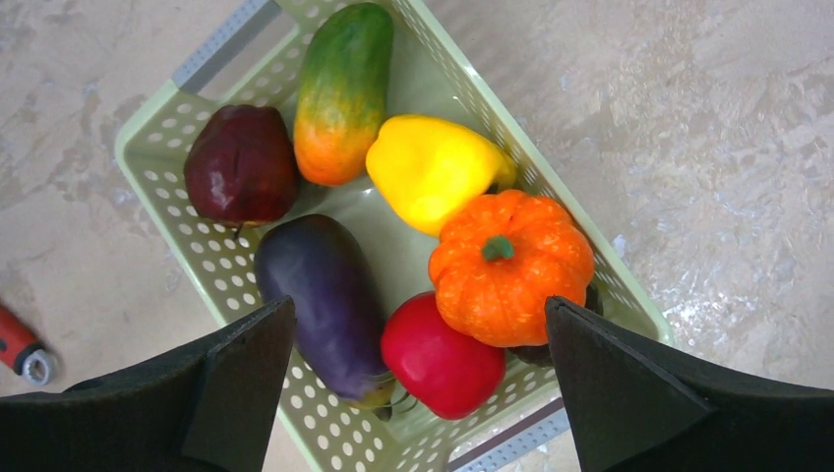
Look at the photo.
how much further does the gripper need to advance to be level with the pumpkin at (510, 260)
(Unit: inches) 1.9 inches
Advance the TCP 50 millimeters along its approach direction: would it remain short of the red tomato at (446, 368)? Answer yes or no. No
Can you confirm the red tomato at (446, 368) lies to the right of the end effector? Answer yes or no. Yes
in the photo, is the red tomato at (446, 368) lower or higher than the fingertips Lower
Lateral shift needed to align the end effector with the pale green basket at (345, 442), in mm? 50 millimeters to the left
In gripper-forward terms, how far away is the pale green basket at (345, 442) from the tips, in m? 0.013 meters
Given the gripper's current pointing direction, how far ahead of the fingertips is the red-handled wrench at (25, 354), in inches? 4.3 inches
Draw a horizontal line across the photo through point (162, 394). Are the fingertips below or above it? Above
